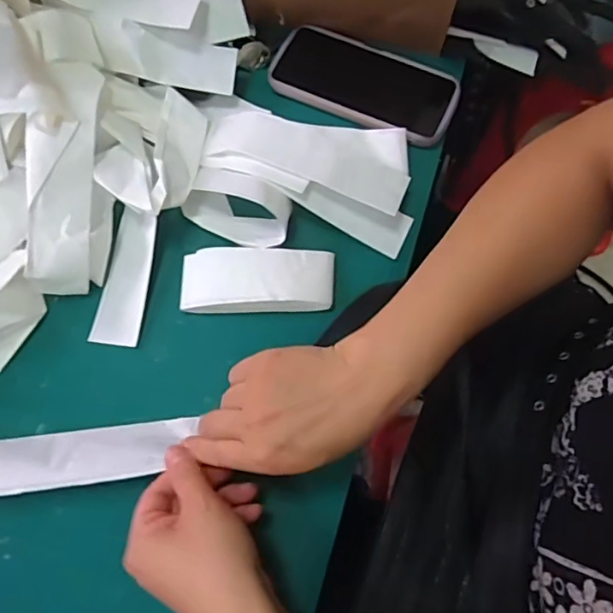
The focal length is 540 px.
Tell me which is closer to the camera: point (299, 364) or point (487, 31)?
point (299, 364)

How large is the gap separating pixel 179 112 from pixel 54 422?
0.273m

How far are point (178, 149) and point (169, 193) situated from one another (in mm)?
51

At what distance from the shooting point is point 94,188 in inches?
16.75

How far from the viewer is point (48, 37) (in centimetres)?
45.3

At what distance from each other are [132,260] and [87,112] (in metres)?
0.123

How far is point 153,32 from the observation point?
0.472 metres

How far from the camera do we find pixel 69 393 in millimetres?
408

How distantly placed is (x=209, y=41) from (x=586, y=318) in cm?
44.0

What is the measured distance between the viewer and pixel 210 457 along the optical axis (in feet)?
1.151

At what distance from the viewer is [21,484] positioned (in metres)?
0.364

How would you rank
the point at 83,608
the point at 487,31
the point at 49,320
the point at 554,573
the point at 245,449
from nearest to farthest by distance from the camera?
the point at 554,573
the point at 245,449
the point at 83,608
the point at 49,320
the point at 487,31

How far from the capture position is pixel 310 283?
0.419 metres

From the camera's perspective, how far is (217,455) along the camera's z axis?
344 mm

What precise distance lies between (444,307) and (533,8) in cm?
37.7

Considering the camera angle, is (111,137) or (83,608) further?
(111,137)

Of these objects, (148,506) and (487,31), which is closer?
(148,506)

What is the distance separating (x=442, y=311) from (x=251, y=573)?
0.618 ft

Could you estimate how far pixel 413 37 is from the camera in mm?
510

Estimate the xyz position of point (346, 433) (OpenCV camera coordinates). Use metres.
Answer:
(0.024, 0.074, 0.316)

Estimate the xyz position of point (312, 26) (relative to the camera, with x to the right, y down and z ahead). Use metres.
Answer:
(0.006, -0.273, 0.522)

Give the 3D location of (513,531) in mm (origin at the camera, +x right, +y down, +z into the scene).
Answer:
(173, 188, 448)

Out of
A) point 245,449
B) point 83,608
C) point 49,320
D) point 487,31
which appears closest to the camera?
point 245,449
